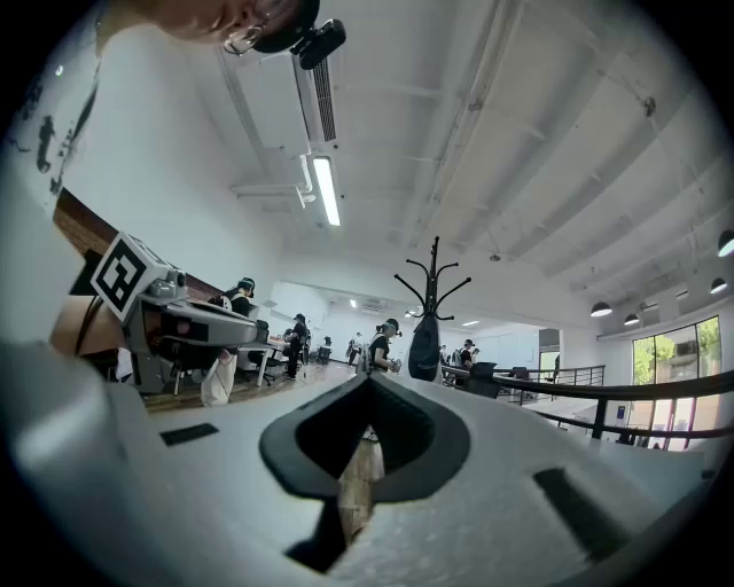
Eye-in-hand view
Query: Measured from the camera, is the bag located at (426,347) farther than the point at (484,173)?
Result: No
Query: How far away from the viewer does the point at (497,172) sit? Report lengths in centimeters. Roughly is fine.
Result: Close to 175 centimeters.
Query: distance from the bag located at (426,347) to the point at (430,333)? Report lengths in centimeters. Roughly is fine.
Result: About 6 centimeters apart.
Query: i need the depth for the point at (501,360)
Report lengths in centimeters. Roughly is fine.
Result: About 396 centimeters.
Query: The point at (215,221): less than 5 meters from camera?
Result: Yes
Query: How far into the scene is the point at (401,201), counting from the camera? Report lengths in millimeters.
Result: Roughly 2661 millimeters from the viewpoint.
